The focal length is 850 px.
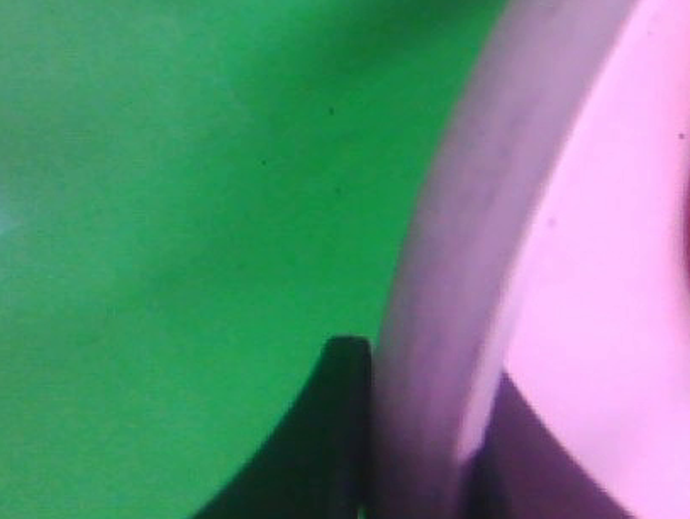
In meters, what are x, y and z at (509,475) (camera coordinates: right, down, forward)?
(0.016, 0.021, 0.085)

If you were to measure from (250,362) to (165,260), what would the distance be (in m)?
0.043

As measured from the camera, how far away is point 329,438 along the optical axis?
0.091m

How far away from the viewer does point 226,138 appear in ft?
0.749

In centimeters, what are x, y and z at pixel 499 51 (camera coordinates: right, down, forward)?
(1.8, -2.4, 9.5)

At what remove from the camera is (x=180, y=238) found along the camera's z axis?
0.230 meters

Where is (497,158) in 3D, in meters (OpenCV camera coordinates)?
(0.016, -0.011, 0.089)

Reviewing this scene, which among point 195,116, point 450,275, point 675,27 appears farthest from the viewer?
point 195,116

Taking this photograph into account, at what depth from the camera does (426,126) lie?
10.34 inches

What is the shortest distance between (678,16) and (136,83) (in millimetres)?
132

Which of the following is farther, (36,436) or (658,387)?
(36,436)

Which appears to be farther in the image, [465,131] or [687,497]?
[687,497]

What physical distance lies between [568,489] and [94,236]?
16.1cm

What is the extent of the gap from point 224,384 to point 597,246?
0.139m

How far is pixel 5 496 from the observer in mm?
227

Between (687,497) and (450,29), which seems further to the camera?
(450,29)

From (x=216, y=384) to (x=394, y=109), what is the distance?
0.313 feet

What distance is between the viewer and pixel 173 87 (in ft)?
0.709

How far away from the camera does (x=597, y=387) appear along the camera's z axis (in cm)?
15.0

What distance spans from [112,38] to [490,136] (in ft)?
0.460

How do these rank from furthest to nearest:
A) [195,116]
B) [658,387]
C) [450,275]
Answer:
[195,116] → [658,387] → [450,275]

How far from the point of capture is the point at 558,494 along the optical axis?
3.20 inches

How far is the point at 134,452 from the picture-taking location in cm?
24.1
